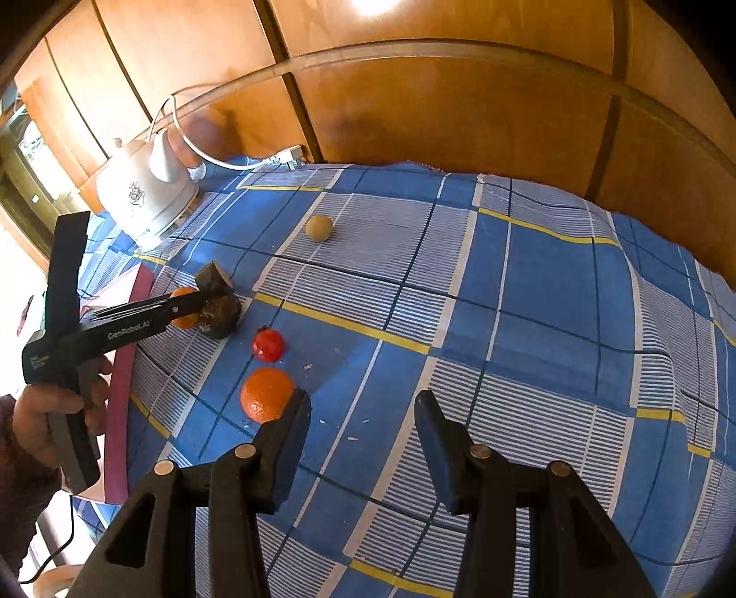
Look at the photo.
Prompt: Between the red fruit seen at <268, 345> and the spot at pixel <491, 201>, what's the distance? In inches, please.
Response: 9.9 in

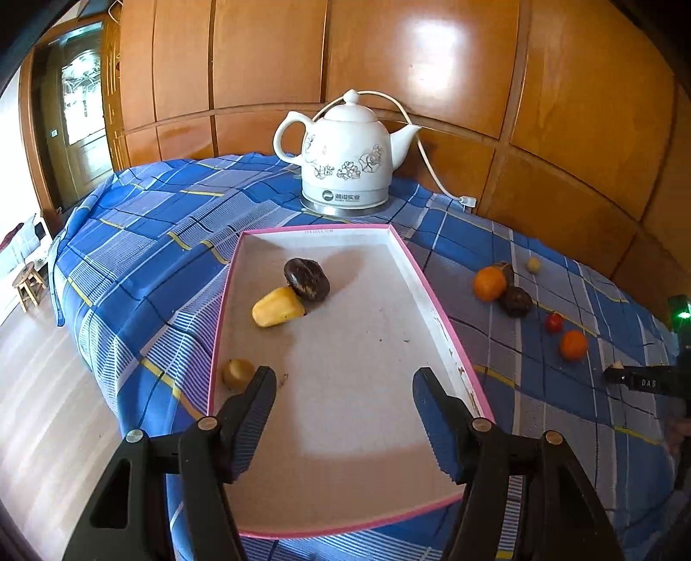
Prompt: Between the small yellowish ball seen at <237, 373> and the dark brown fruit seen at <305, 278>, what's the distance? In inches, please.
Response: 4.2 in

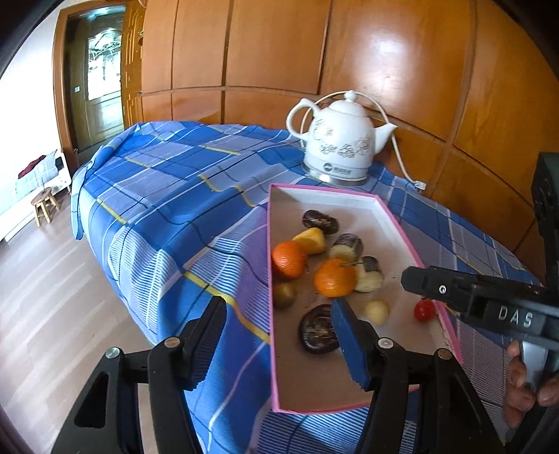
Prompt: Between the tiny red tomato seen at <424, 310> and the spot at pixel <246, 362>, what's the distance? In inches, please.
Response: 7.4 in

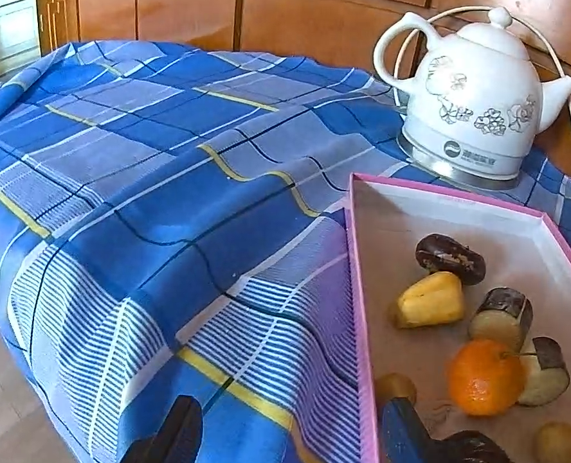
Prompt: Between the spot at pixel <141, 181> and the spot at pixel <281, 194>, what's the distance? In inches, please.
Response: 4.5 in

